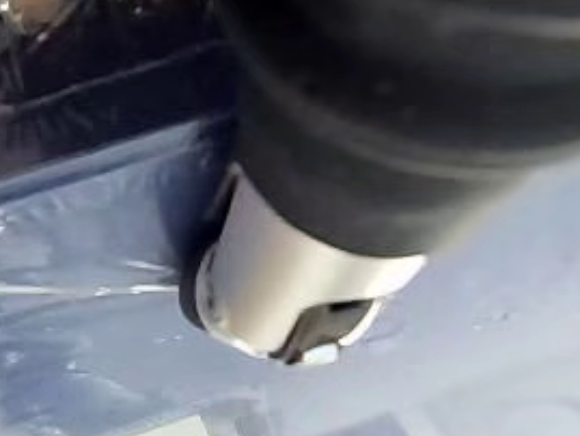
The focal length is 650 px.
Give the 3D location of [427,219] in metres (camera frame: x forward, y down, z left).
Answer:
(0.073, 0.000, -0.014)

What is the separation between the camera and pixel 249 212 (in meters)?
0.079

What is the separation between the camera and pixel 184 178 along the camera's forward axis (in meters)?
0.085

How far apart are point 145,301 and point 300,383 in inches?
1.93

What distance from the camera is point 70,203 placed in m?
0.082

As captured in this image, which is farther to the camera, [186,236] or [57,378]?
[57,378]

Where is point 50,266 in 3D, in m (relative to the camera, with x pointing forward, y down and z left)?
(0.091, 0.007, 0.034)

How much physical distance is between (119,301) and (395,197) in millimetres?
51

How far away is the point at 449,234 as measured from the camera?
79mm

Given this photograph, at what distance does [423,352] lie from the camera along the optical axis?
141mm

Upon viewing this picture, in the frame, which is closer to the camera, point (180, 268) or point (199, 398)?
point (180, 268)

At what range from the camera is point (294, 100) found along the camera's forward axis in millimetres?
61

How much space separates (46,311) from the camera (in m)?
0.098

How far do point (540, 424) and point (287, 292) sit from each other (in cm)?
13.6

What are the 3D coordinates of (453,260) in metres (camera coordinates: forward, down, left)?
(0.118, 0.007, -0.027)

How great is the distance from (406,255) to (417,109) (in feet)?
0.081

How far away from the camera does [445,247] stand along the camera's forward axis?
0.270 feet

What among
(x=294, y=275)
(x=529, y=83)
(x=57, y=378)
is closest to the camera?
(x=529, y=83)

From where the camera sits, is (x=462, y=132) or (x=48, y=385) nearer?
(x=462, y=132)

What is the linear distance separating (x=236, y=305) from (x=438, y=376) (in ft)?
0.235

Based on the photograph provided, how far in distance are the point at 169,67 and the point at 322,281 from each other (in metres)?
0.033

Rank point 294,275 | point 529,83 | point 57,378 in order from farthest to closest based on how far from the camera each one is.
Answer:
point 57,378 → point 294,275 → point 529,83

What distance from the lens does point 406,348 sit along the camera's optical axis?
0.139m
